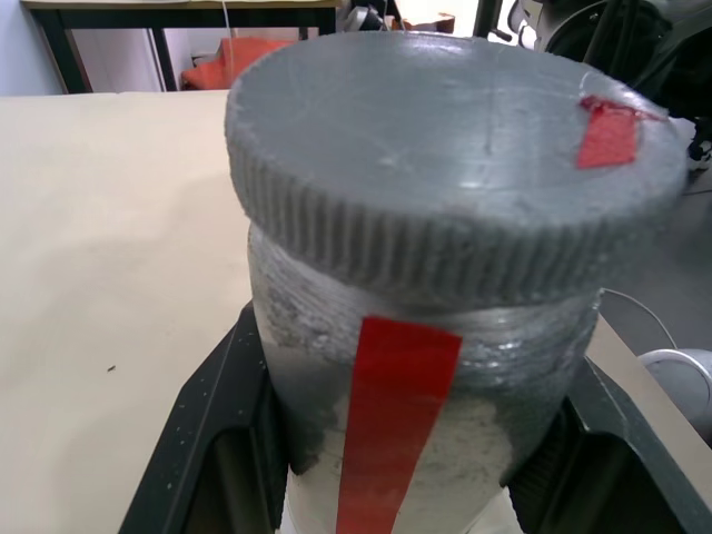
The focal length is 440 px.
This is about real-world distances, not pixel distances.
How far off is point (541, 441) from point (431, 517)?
0.82 inches

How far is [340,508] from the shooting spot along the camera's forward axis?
68 mm

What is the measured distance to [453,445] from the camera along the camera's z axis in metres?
0.057

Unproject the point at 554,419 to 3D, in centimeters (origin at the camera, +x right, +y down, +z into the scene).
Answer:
(2.9, 2.2, 6.3)

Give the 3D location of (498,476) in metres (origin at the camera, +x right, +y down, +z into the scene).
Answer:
(0.021, 0.031, 0.064)

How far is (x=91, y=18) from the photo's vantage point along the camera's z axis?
0.930m

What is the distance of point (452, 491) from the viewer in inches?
2.48

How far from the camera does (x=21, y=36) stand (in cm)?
86.5

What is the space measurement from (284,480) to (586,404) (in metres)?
0.048

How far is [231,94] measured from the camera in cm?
6.1

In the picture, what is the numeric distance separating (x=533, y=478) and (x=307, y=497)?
3.7 cm

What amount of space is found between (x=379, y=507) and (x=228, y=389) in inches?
1.14

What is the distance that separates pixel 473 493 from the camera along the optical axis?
0.065 meters

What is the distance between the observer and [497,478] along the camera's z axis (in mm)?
64

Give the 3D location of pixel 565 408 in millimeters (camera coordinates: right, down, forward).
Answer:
(30, 20, 62)

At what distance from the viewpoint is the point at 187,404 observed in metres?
0.062

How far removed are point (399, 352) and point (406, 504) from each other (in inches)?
1.05

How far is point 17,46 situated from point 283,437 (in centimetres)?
112.4
